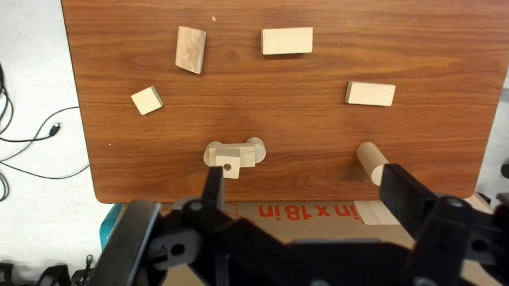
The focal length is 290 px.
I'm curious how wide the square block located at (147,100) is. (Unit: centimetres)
The physical width of the square block located at (147,100) comes out to 3.4 cm.
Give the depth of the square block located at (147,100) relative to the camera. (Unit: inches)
The camera is separated from the square block located at (147,100) by 15.3 in.
